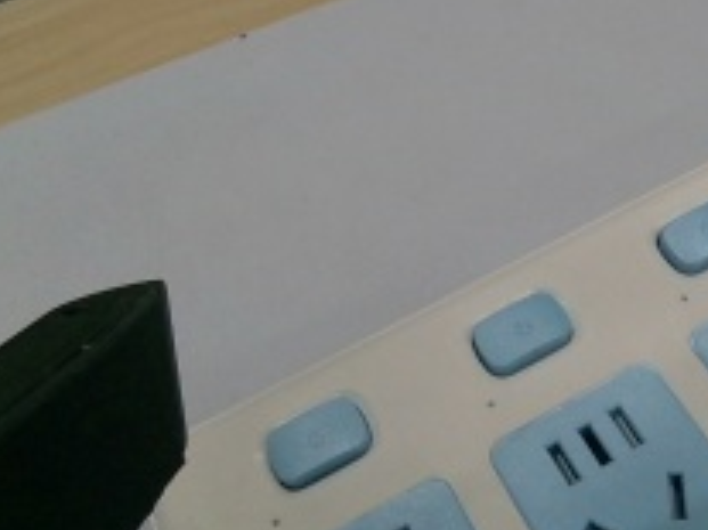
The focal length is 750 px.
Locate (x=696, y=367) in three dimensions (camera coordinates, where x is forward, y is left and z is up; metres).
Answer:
(0.125, -0.062, -0.018)

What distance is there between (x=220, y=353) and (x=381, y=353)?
0.189 ft

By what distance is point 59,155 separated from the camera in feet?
0.785

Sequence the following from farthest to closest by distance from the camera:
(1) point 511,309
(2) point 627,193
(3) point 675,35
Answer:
(3) point 675,35 > (2) point 627,193 > (1) point 511,309

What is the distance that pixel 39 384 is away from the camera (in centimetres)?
7.3

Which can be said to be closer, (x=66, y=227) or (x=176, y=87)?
(x=66, y=227)

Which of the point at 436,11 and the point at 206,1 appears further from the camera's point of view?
the point at 206,1

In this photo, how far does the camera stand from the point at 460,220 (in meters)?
0.192

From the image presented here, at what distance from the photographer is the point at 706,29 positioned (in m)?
0.207

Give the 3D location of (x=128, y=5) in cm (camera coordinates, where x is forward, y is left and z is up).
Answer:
(31.3, 8.5, 10.1)

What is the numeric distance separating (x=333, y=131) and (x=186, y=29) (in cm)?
10.5

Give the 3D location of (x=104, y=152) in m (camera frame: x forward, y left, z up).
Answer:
(0.236, 0.071, 0.033)

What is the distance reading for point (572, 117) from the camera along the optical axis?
20.1cm

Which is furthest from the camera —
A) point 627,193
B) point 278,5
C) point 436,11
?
point 278,5

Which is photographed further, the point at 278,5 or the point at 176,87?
the point at 278,5

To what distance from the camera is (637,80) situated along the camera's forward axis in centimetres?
20.3

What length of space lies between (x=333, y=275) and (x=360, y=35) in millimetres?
89

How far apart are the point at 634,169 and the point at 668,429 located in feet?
0.289

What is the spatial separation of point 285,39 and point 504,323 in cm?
14.5

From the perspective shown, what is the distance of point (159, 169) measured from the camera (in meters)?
0.227

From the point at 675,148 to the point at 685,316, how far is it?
7.4cm

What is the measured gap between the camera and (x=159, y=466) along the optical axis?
0.090 m

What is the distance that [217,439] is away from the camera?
14.2cm
